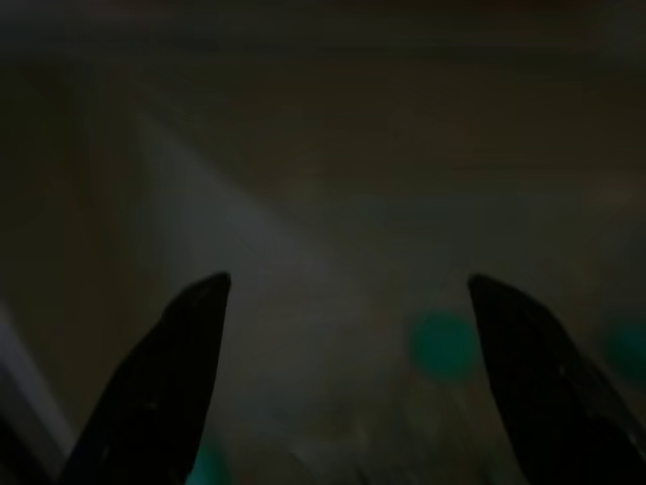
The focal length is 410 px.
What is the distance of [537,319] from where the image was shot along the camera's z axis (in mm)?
79

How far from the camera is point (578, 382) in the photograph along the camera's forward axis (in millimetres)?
66

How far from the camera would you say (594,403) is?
6.4 centimetres

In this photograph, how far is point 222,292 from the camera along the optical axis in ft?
0.330

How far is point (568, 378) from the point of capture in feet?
0.225

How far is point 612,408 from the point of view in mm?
62

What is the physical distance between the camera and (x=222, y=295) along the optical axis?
10.0 cm
